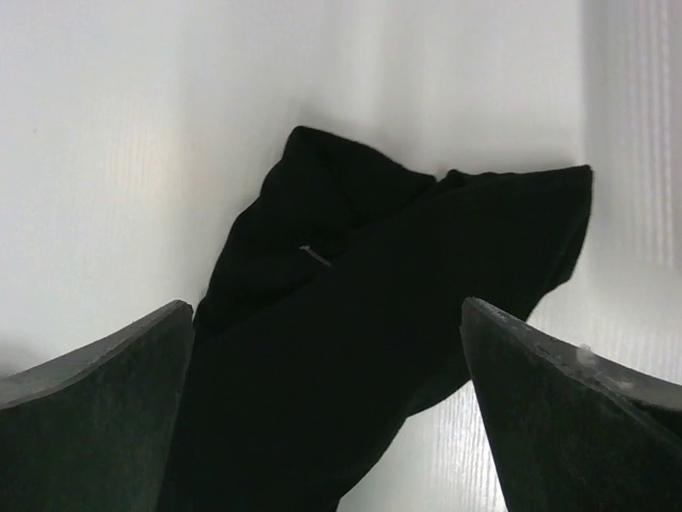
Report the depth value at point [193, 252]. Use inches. 12.1 in
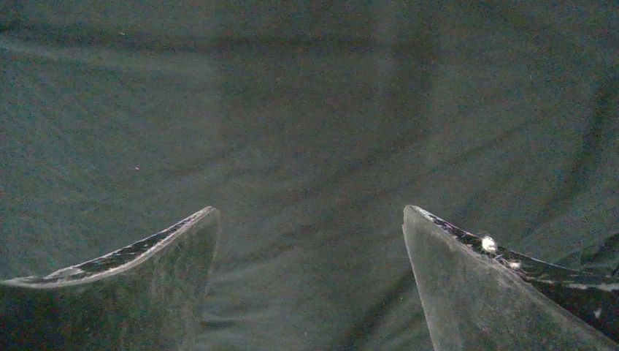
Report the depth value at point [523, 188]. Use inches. 8.2 in
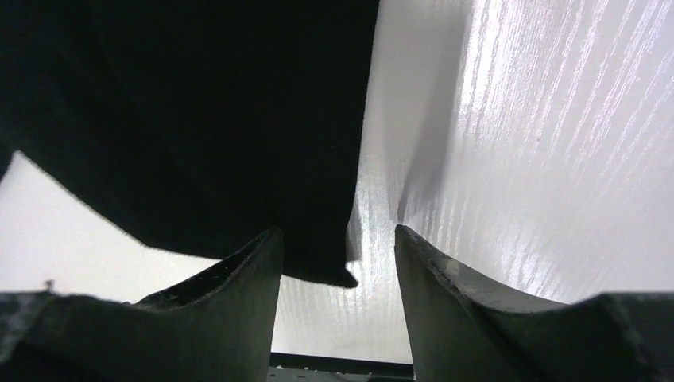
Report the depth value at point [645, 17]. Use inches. 3.8 in
